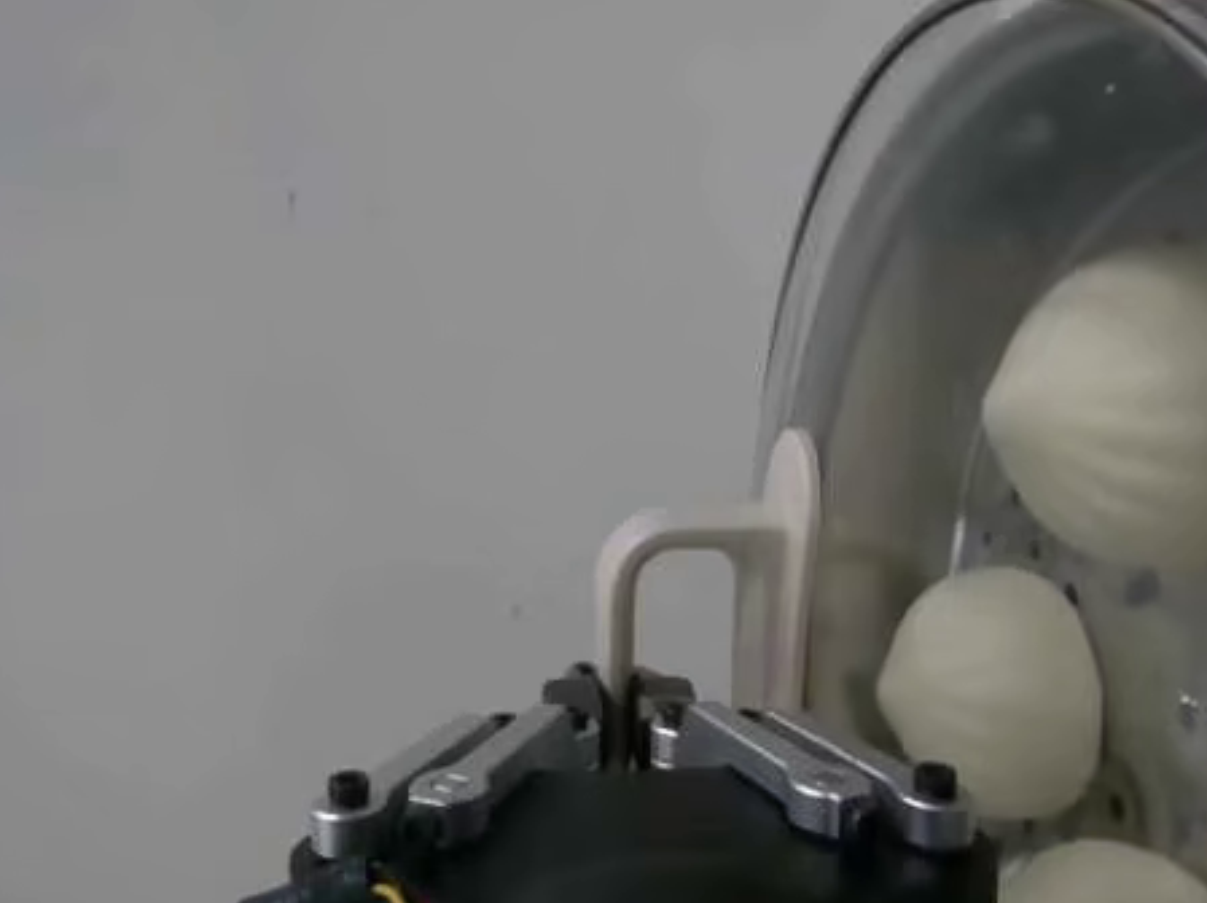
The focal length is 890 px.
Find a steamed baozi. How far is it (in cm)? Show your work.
Position in the image: (1154, 388)
Edges: (1151, 248), (1151, 565)
Size in the image = 565 − 248 = 317 px
Real size ≈ 7.3 cm
Depth = focal length × real size ÷ size in the image = 890 × 7.3 ÷ 317 = 20.5 cm
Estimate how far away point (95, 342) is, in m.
0.487
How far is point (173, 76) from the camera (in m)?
0.469
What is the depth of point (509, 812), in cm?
14.0
